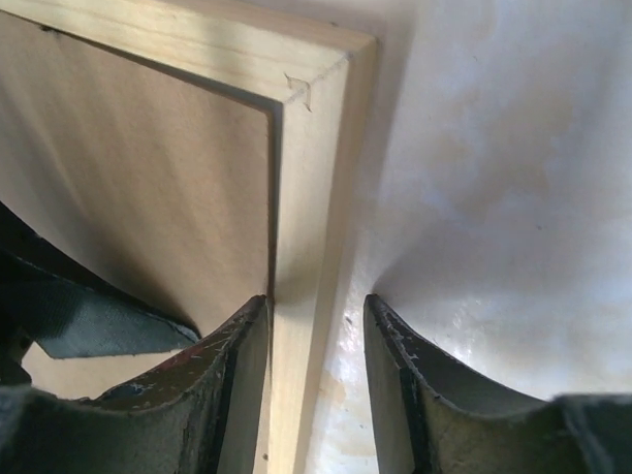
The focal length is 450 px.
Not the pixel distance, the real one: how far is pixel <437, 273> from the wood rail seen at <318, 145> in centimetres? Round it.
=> 5 cm
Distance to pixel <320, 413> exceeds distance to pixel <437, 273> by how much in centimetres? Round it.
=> 8 cm
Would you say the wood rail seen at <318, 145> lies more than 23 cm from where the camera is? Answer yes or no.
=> no
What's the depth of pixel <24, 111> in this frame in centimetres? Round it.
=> 18 cm
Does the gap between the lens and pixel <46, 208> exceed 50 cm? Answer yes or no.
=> no
